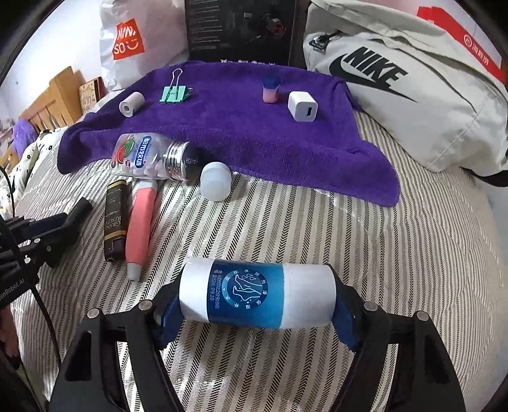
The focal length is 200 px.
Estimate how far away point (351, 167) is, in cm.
12.6
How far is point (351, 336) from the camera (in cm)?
6.1
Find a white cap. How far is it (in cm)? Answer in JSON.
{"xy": [216, 181], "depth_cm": 12.9}
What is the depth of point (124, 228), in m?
0.123
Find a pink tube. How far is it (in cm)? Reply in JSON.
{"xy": [141, 222], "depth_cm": 12.3}
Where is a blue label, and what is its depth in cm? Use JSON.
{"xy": [257, 295], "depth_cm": 8.1}
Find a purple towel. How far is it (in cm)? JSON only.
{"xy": [238, 133], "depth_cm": 13.2}
